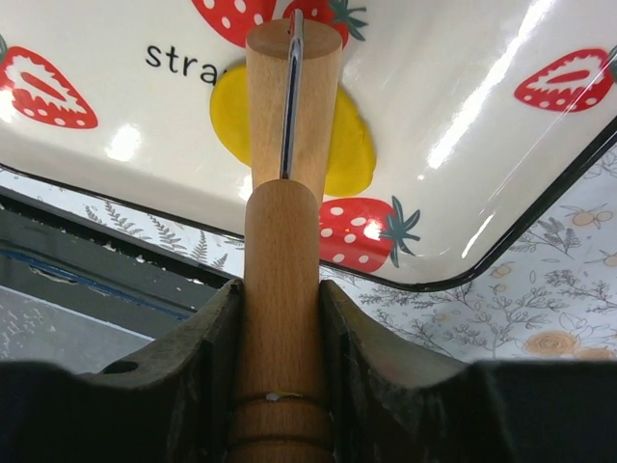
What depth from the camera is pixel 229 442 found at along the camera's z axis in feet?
0.304

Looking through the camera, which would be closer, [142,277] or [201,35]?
[201,35]

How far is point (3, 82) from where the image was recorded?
0.232 metres

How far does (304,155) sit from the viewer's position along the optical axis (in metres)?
0.186

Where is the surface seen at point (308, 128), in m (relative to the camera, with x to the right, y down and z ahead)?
(0.000, -0.044, 0.178)

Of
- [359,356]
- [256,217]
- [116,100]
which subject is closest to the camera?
[359,356]

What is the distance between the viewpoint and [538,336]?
0.351m

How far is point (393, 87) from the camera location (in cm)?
21.3

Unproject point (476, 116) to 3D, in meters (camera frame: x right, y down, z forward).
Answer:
(0.086, -0.059, 0.219)

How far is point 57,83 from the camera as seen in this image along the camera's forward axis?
229mm

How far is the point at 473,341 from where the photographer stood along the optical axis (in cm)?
36.8

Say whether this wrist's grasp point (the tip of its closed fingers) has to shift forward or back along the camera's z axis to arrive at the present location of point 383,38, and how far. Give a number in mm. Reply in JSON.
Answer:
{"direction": "forward", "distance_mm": 48}

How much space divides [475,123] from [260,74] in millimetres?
120

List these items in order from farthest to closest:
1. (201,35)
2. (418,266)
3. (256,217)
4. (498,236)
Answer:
(418,266) → (498,236) → (201,35) → (256,217)

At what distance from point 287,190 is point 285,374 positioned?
6.9cm

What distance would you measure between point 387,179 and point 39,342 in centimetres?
44.8

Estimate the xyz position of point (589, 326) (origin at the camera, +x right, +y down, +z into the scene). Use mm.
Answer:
(219, 74, 335)

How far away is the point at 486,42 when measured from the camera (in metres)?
0.194

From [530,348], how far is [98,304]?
0.392 meters

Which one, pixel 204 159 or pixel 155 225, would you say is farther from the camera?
pixel 155 225

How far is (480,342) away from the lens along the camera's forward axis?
366 millimetres

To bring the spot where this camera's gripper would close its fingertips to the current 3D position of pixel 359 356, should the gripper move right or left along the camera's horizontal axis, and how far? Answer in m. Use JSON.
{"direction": "right", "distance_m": 0.020}

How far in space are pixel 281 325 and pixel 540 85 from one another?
0.174 metres

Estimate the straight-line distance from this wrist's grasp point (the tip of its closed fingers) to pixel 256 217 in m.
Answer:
0.027

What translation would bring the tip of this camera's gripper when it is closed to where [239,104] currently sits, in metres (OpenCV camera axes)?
(-0.027, -0.088, 0.073)

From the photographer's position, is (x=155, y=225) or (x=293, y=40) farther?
(x=155, y=225)

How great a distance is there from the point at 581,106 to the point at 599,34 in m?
0.034
